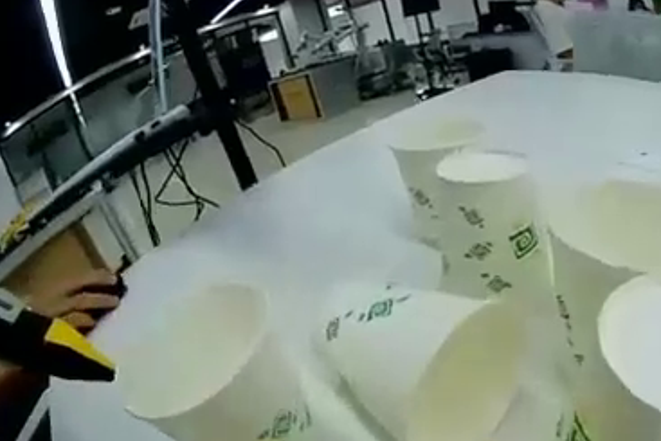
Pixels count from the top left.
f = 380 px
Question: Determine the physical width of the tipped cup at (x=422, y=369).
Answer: 6 cm

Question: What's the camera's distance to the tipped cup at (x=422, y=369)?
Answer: 12 cm

